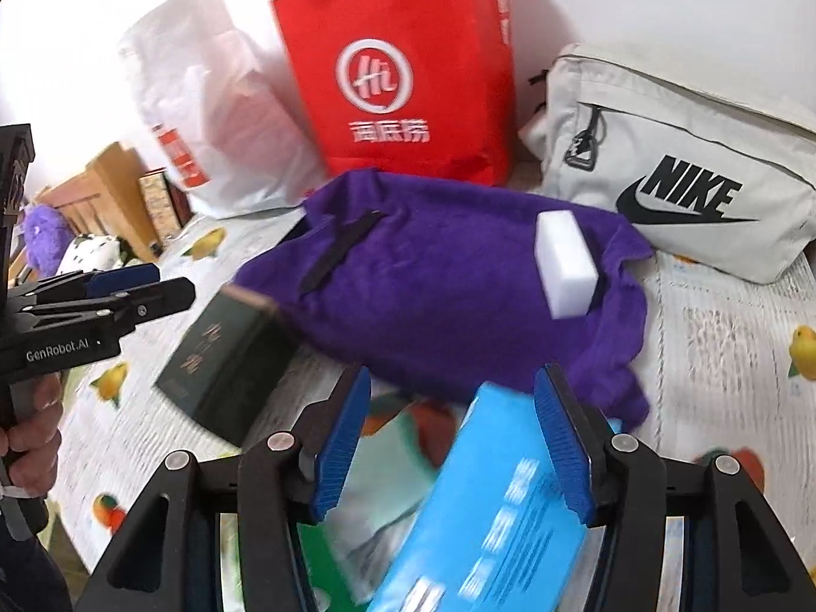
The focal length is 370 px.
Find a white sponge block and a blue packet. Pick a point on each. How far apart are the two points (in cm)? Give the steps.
White sponge block: at (565, 266), depth ~ 26.7 cm
Blue packet: at (479, 572), depth ~ 13.5 cm
Offset across the image ~ 16.7 cm
Depth offset = 26.7 - 13.5 = 13.2 cm
Total distance = sqrt(offset across the image**2 + depth offset**2) = sqrt(16.7**2 + 13.2**2) = 21.3 cm
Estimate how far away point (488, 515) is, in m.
0.15
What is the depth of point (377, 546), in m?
0.19
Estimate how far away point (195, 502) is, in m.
0.05
